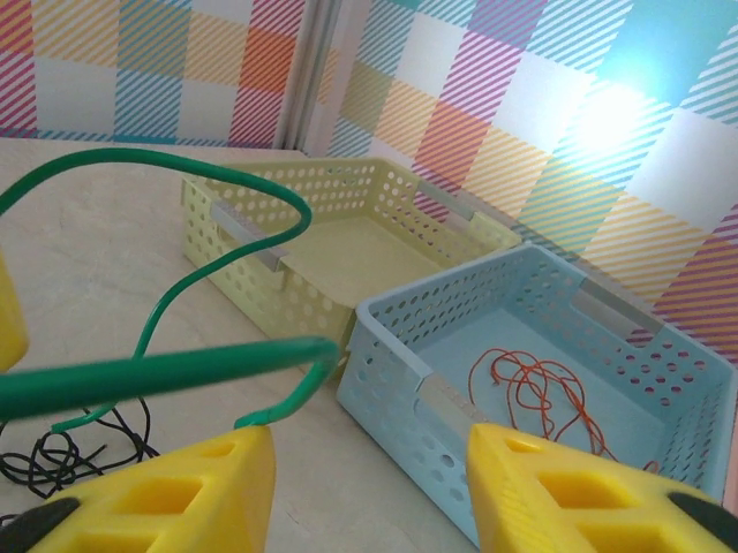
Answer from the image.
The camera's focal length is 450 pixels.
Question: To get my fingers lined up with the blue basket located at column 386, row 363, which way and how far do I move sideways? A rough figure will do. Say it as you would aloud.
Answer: right eleven millimetres

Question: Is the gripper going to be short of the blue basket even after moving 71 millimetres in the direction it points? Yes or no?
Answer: yes

